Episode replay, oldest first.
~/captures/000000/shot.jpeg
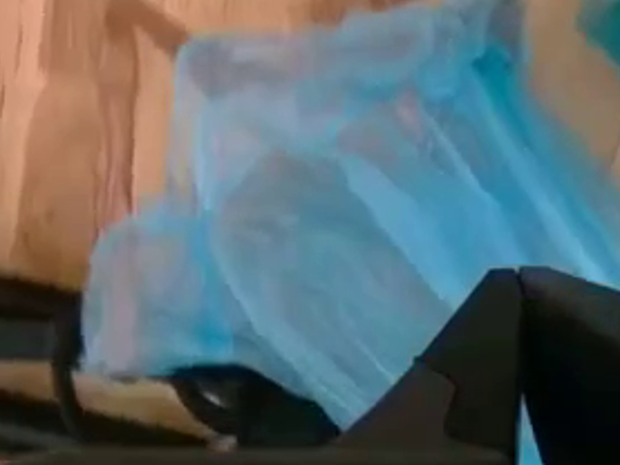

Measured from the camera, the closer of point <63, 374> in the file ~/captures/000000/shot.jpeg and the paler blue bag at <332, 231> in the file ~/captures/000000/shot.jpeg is the paler blue bag at <332, 231> in the file ~/captures/000000/shot.jpeg.
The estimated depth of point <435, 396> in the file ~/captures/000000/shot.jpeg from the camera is 7 cm.
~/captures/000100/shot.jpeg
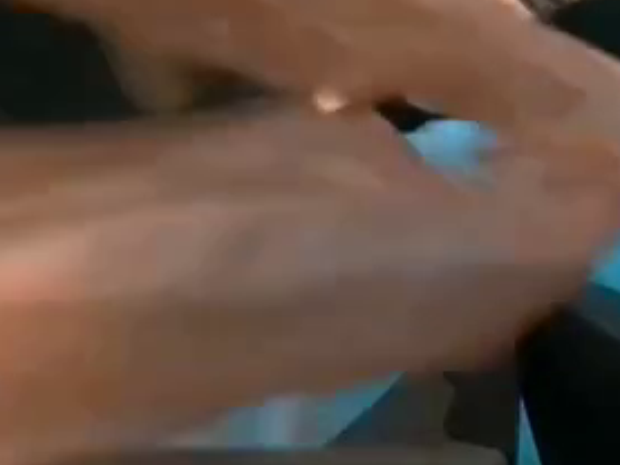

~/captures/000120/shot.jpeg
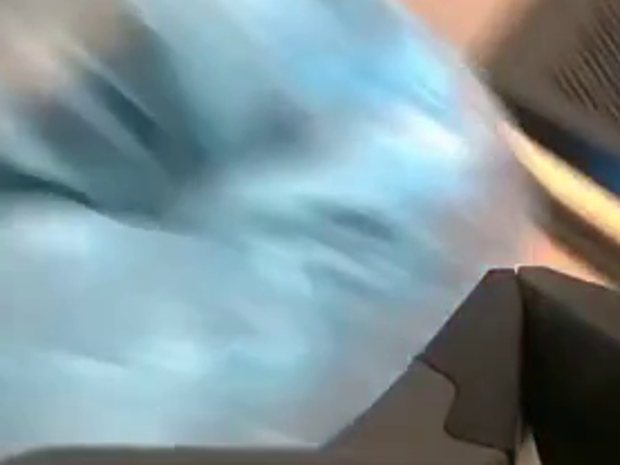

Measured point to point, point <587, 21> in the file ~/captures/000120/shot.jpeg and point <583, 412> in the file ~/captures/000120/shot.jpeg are 69 cm apart.
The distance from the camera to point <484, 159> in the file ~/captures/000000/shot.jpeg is 23 cm.
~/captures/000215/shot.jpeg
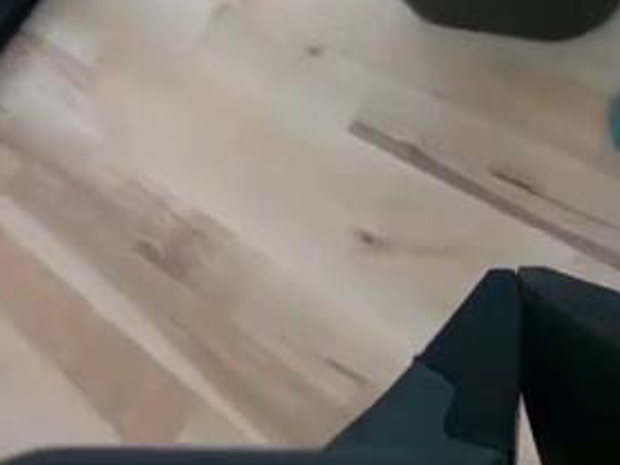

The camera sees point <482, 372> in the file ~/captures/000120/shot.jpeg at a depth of 7 cm.
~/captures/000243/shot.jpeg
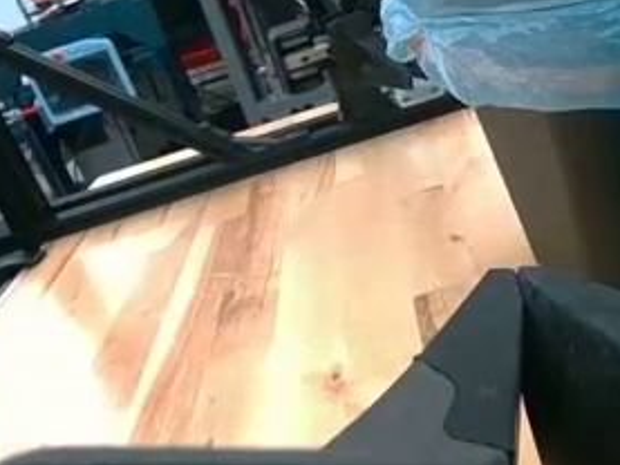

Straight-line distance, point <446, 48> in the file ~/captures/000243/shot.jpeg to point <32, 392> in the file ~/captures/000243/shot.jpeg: 38 cm.
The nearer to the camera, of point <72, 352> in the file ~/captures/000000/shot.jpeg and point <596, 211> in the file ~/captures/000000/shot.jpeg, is point <596, 211> in the file ~/captures/000000/shot.jpeg.
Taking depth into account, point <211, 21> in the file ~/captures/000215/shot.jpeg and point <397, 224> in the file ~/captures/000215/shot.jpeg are 23 cm apart.
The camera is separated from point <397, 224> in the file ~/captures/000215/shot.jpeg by 42 cm.
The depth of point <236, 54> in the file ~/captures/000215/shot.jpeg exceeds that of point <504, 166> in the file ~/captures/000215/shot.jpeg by 12 cm.
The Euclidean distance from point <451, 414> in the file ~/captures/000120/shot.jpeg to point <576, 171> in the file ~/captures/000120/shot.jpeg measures 62 cm.
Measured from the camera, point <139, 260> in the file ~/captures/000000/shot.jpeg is 22 cm away.
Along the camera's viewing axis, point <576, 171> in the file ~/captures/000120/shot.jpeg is 63 cm out.
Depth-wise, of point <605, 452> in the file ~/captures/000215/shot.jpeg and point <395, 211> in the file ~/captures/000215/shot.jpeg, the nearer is point <605, 452> in the file ~/captures/000215/shot.jpeg.
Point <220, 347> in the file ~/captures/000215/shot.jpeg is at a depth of 45 cm.
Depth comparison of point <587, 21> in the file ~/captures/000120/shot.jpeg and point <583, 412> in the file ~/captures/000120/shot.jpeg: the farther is point <587, 21> in the file ~/captures/000120/shot.jpeg.
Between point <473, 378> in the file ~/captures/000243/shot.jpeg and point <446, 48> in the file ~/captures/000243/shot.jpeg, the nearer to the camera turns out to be point <473, 378> in the file ~/captures/000243/shot.jpeg.
